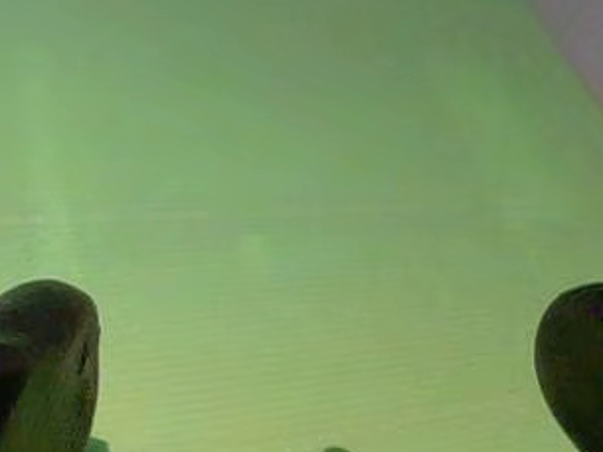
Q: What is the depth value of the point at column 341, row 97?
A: about 32.0 cm
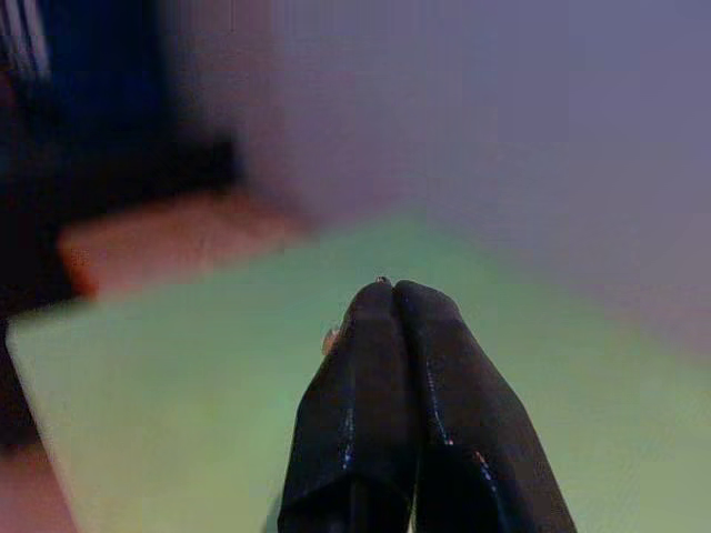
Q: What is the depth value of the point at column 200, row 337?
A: about 35.7 cm
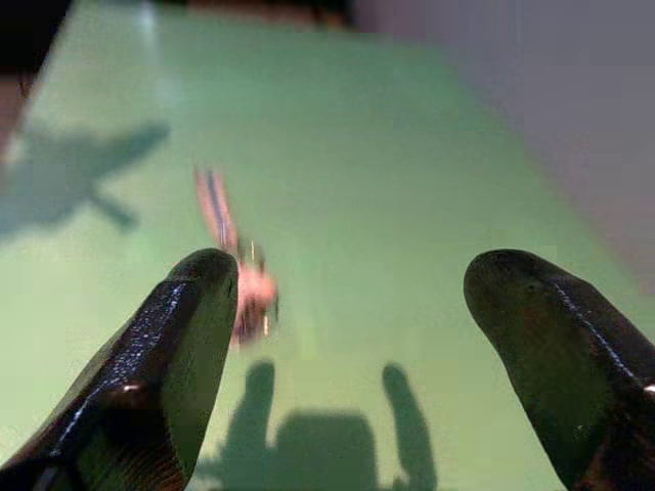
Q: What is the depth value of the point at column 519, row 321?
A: about 8.2 cm
